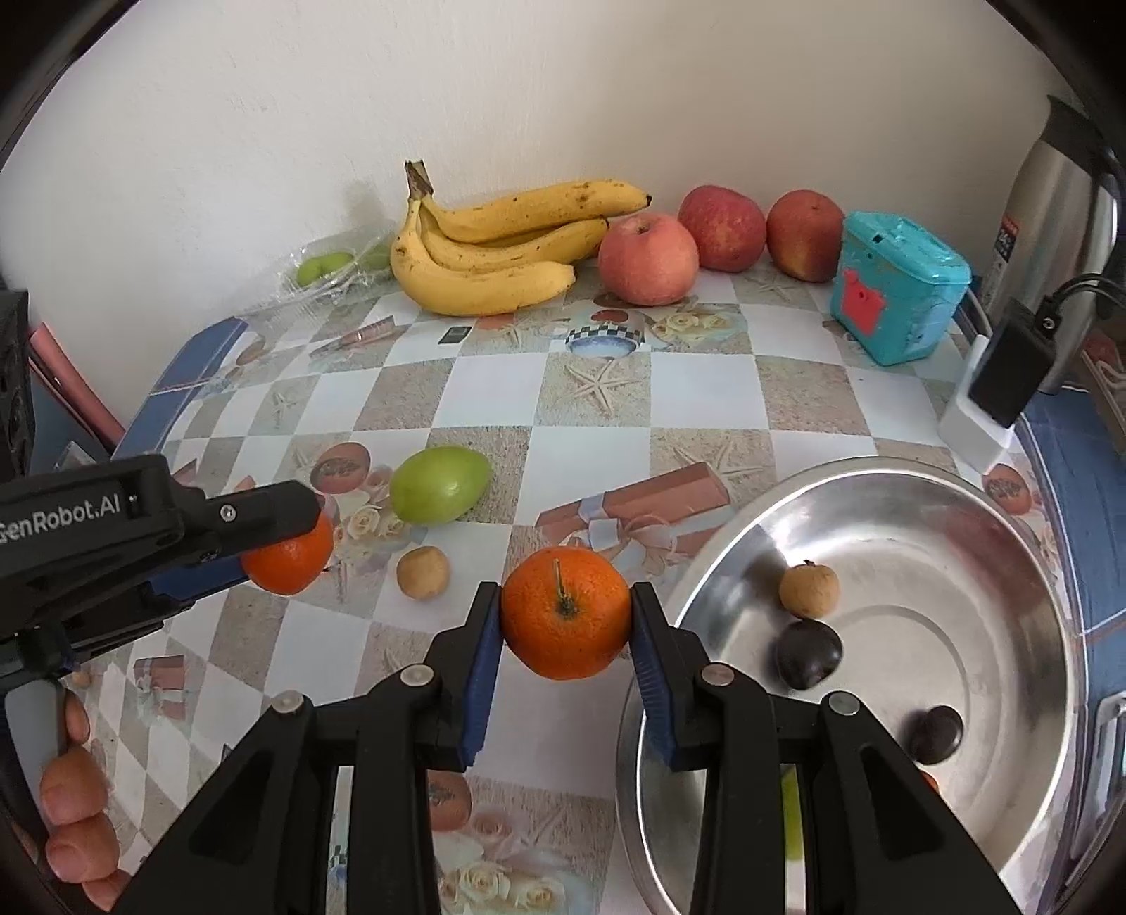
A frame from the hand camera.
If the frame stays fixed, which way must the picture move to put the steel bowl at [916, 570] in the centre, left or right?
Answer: left
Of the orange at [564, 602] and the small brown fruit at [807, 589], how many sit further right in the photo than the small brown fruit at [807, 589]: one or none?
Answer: none
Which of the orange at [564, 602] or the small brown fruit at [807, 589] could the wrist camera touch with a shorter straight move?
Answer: the orange
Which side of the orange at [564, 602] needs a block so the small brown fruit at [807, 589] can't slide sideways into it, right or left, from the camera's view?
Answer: right
